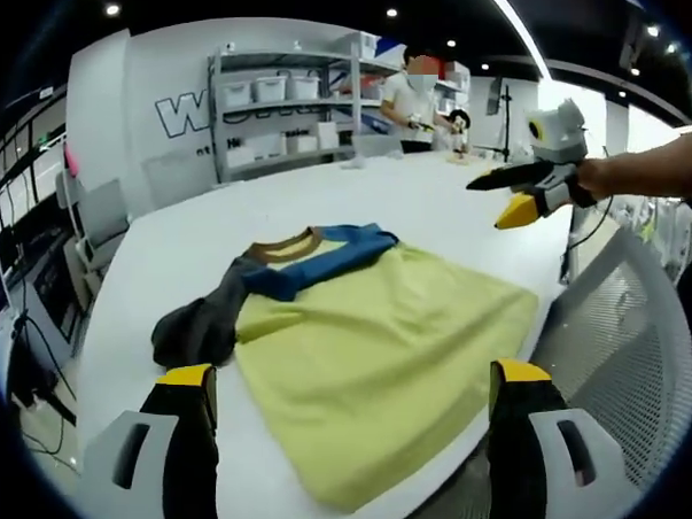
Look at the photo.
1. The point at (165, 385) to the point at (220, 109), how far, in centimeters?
Somewhere around 220.2 cm.
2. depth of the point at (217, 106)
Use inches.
59.9 in or so.
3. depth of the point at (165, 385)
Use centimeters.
Roughly 6.8 cm from the viewpoint.
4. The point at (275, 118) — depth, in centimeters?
Its depth is about 244.8 cm.
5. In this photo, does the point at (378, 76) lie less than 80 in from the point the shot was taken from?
No
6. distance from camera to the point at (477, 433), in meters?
Maybe 0.150 m.
